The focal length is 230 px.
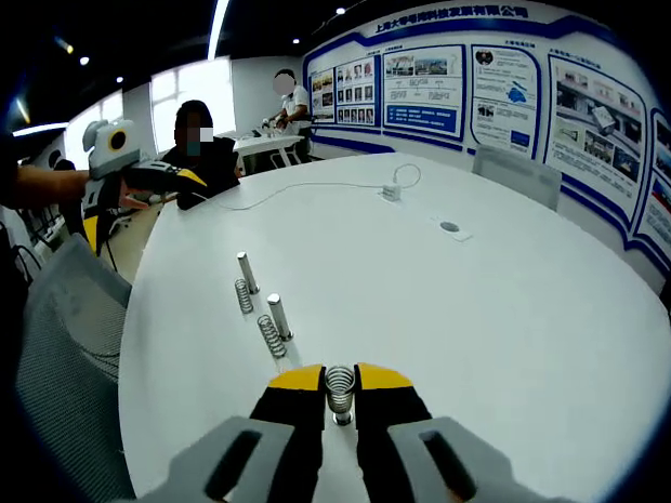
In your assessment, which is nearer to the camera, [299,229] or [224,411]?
[224,411]

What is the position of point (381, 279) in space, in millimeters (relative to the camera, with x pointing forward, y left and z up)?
(295, -60, -37)

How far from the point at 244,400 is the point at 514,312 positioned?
0.327m

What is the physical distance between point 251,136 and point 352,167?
298.7cm

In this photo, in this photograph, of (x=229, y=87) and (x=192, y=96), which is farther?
(x=229, y=87)

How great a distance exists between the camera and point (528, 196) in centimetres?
66.5

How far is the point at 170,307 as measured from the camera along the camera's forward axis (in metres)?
0.253

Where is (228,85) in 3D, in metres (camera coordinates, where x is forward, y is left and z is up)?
(3.198, 2.082, 3.218)

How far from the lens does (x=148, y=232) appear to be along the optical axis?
222.3 centimetres

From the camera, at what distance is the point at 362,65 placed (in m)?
2.413

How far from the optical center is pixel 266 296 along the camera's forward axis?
10.78 inches

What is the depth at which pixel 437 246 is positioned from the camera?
35.6 cm

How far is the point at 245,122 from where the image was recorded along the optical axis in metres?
3.760

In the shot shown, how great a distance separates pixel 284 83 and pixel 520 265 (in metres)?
2.884

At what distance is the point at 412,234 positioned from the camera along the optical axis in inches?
15.41

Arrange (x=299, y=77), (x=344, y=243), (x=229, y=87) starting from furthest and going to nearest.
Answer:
(x=299, y=77), (x=229, y=87), (x=344, y=243)

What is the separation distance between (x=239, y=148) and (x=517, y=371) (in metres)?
2.337

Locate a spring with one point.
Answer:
(339, 387)
